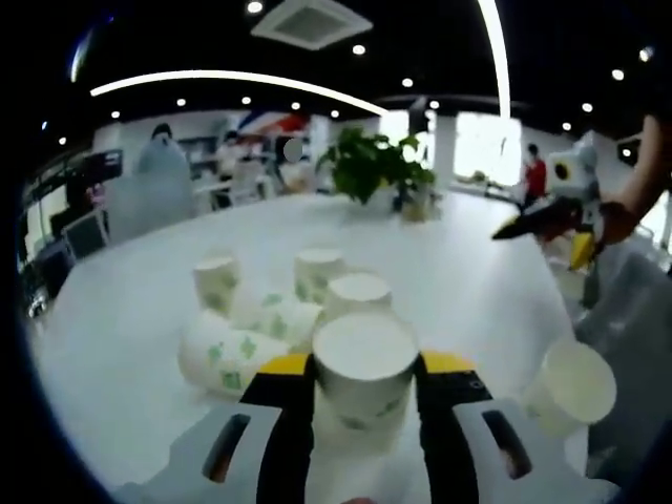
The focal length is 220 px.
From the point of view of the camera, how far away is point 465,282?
0.349m

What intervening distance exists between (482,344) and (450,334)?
0.136 ft

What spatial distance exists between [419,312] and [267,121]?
18.837ft

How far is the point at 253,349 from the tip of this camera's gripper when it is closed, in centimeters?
7.7

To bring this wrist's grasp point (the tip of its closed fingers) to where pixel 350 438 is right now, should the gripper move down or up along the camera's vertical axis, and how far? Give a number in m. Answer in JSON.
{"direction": "down", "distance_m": 0.060}

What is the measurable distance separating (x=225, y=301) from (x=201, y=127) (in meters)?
5.122

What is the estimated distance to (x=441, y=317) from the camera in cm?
26.8

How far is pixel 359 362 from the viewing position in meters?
0.093

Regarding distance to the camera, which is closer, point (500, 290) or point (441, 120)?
point (500, 290)

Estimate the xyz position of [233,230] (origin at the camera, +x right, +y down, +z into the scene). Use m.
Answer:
(-0.376, -0.083, 0.589)

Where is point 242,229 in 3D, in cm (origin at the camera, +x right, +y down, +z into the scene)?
(-34.7, -8.6, 59.3)

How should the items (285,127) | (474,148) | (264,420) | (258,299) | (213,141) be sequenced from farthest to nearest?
(285,127), (474,148), (213,141), (258,299), (264,420)

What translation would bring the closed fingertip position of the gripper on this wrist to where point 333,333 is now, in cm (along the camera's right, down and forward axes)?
(-1.1, -1.2, -1.4)

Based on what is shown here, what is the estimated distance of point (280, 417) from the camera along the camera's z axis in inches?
2.19

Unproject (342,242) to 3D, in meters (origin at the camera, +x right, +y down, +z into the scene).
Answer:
(-0.038, -0.038, 0.512)

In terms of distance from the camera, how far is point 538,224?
0.235 m

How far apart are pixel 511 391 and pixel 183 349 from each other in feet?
0.964

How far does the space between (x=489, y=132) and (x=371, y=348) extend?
560.2 cm

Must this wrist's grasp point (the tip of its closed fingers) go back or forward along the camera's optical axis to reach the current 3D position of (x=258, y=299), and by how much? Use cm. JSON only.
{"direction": "forward", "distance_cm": 6.1}

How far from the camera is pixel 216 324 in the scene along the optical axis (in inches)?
5.75

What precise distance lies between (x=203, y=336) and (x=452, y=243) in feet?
1.796

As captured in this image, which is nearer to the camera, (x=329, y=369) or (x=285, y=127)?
(x=329, y=369)

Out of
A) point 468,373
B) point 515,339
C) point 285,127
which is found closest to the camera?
point 468,373

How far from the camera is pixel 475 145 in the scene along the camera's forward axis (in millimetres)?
4163

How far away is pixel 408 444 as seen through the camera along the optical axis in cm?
12.2

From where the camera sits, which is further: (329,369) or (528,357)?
(528,357)

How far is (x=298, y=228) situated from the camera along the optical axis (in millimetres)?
604
